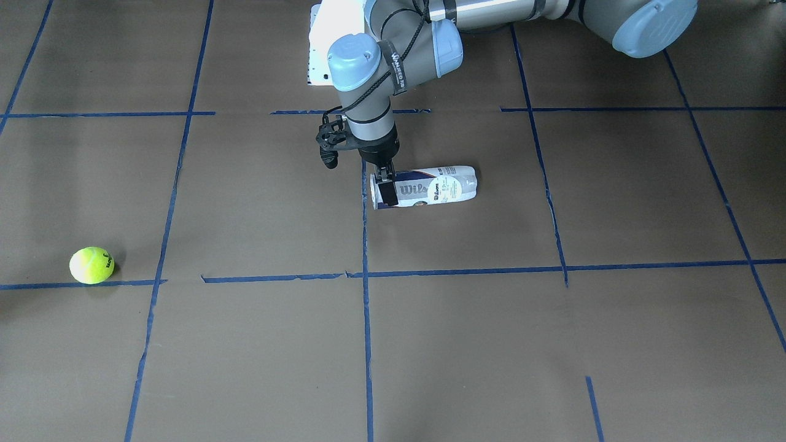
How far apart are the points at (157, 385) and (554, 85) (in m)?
1.077
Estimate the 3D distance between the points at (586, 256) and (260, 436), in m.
0.702
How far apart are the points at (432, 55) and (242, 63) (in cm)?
61.8
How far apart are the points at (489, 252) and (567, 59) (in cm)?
58.5
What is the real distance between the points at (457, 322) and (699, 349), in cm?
46.0
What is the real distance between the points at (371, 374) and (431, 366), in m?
0.110
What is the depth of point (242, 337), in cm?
77.8
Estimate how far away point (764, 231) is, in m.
0.919
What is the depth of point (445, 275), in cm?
84.1
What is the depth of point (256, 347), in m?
0.770
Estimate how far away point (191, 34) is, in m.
1.067
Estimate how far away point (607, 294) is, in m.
0.841
